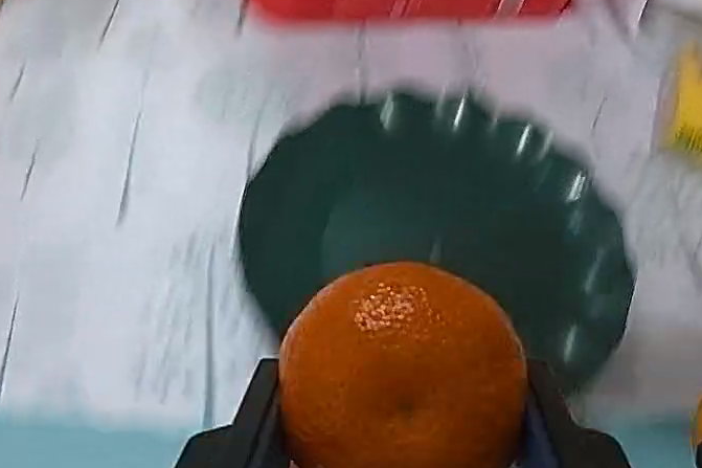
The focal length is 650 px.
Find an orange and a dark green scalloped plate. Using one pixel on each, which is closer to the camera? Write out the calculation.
Orange: at (399, 364), depth ≈ 9.8 cm
Dark green scalloped plate: at (451, 184), depth ≈ 42.4 cm
Depths: 9.8 < 42.4
Answer: orange
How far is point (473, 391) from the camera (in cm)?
10.0
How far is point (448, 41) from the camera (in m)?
0.522
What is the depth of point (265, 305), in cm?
33.8
